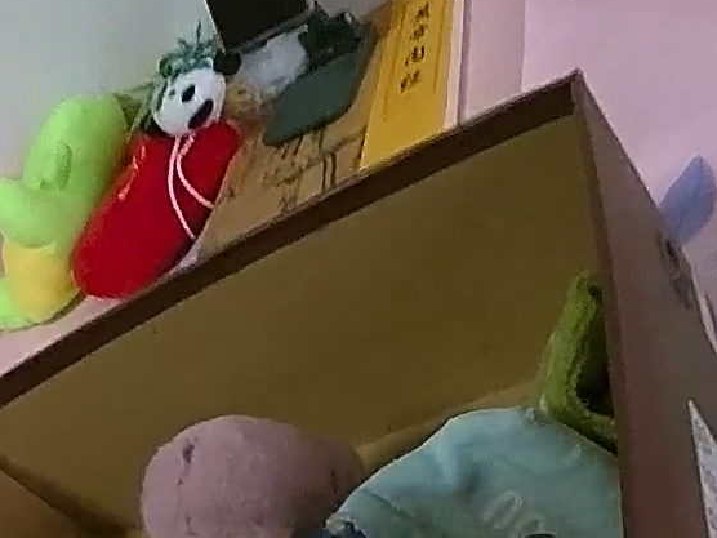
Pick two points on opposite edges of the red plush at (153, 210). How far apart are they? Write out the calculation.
Physical span ≈ 12.7 cm
Endpoints: (105, 298), (197, 131)
Span in the image = √((197 − 105)² + (298 − 131)²) = 191 px
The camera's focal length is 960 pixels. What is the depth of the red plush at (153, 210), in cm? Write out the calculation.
Distance = focal length × physical span ÷ span in the image = 960 × 12.7 ÷ 191 = 63.8 cm
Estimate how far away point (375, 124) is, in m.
0.543
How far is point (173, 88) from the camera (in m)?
0.609
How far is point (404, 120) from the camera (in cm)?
52.5
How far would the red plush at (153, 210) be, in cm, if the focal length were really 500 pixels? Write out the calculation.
Distance = focal length × physical span ÷ span in the image = 500 × 12.7 ÷ 191 = 33.2 cm
